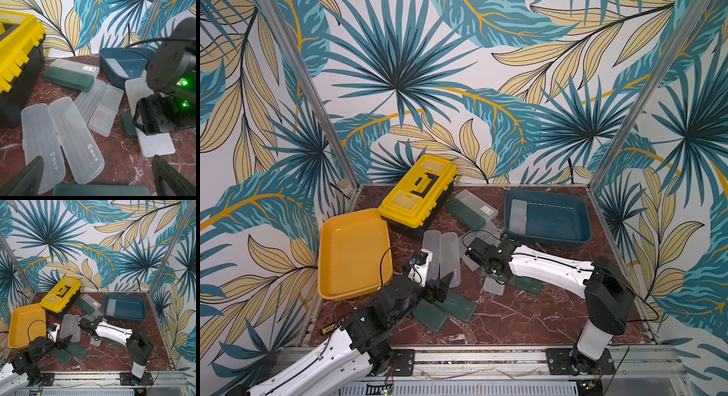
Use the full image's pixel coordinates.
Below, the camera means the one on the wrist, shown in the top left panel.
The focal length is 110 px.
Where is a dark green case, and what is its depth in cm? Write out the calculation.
Location: (100, 189)
Opposite edges: (53, 189), (147, 189)
Size in the image = 147 − 53 = 94 px
Real size ≈ 19.4 cm
Depth = focal length × real size / size in the image = 110 × 19.4 / 94 = 22.7 cm
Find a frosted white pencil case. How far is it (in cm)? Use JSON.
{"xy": [156, 145], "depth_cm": 22.2}
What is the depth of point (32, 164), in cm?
8.1
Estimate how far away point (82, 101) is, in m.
0.395
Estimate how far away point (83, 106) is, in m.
0.381
